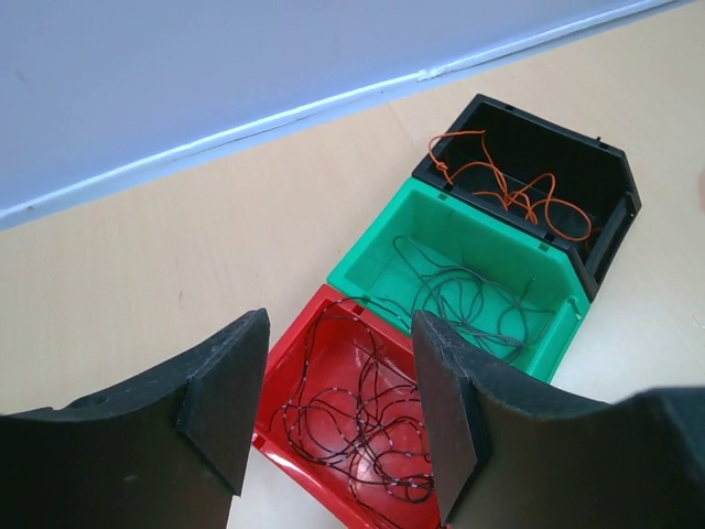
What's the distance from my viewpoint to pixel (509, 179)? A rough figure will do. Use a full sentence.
From where the picture was taken, pixel (509, 179) is about 17 inches away.
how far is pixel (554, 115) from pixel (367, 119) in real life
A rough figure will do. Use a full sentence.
Measured in 3D, the distance from pixel (367, 119) to pixel (554, 115) is 8 inches.
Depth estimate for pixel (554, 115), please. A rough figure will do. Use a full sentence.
The camera sees pixel (554, 115) at a depth of 19 inches.
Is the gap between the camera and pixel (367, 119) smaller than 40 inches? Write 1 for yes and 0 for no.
1
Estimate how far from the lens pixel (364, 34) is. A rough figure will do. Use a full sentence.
Pixel (364, 34) has a depth from the camera of 19 inches.
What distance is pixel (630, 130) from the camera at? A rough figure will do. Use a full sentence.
As far as I can tell, pixel (630, 130) is 19 inches from the camera.
